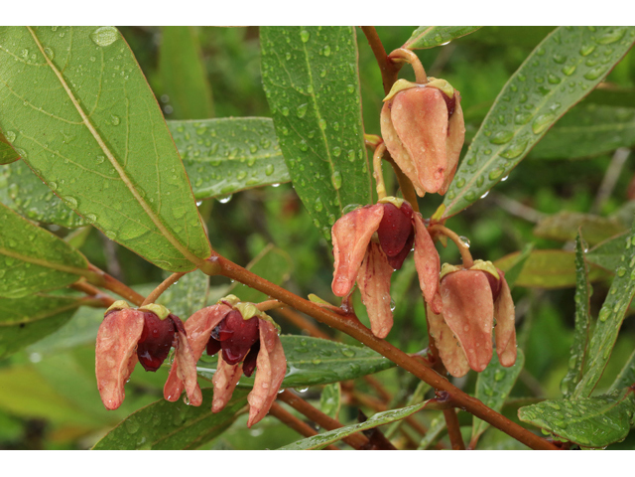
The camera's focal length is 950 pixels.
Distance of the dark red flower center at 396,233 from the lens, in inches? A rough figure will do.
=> The dark red flower center at 396,233 lies at roughly 8 in from the camera.
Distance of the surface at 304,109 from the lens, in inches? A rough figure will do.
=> The surface at 304,109 lies at roughly 9 in from the camera.
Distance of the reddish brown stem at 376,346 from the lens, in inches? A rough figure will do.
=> The reddish brown stem at 376,346 lies at roughly 8 in from the camera.
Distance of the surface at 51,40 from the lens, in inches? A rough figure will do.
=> The surface at 51,40 lies at roughly 7 in from the camera.
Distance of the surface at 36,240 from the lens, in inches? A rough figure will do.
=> The surface at 36,240 lies at roughly 9 in from the camera.
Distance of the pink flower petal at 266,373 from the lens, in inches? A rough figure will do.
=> The pink flower petal at 266,373 lies at roughly 8 in from the camera.
